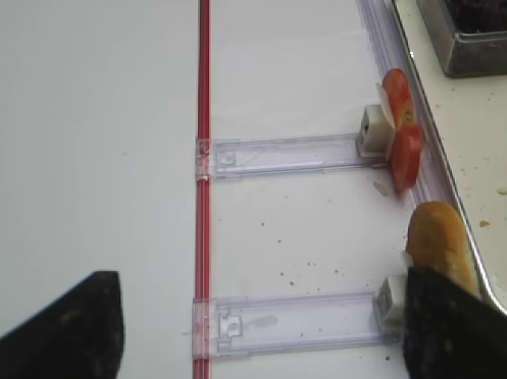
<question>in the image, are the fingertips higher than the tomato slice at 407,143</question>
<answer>no</answer>
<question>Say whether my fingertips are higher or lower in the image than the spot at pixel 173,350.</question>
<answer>higher</answer>
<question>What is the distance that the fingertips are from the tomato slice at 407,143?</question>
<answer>approx. 252 mm</answer>
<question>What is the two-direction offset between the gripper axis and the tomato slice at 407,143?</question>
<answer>103 mm right; 27 mm down</answer>
